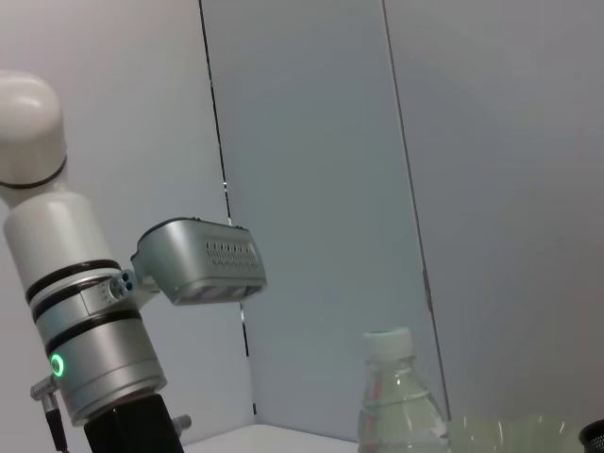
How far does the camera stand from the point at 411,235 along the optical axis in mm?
664

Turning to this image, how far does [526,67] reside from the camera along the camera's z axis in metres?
0.543

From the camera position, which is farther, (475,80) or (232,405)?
(232,405)

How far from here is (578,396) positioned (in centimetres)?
52.5

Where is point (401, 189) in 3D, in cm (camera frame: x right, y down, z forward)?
(11.0, -4.5, 67.1)

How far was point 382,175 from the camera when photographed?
693 millimetres

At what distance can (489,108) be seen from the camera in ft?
1.887

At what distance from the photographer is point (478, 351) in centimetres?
60.5

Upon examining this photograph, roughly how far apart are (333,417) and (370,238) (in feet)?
0.871

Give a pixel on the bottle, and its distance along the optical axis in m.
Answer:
(396,397), 0.360 m

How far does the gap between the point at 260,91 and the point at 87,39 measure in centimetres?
27.3

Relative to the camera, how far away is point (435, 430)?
35.6 cm

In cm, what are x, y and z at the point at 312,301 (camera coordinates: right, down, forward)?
(0.7, 10.5, 81.4)

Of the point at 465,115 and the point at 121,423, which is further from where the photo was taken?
the point at 465,115

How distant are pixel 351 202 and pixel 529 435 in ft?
1.108

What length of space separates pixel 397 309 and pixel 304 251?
0.612 ft

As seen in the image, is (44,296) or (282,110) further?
(282,110)

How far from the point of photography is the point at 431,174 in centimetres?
63.5
